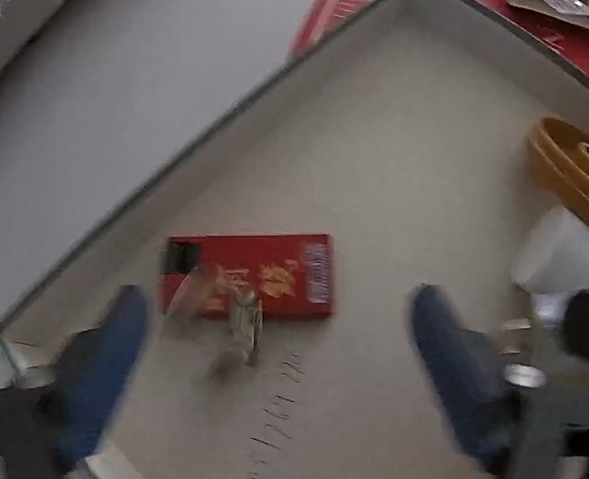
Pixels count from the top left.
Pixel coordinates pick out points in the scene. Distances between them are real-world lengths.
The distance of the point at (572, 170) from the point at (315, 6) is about 18.5cm.
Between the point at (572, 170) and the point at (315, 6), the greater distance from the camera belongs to the point at (315, 6).
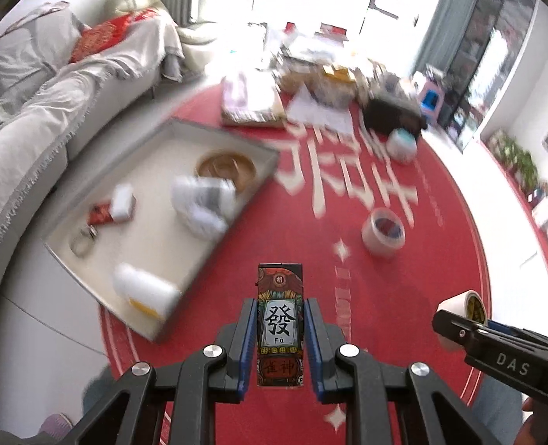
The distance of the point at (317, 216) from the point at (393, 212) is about 13.7cm.
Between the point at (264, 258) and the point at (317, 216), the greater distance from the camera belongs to the point at (317, 216).
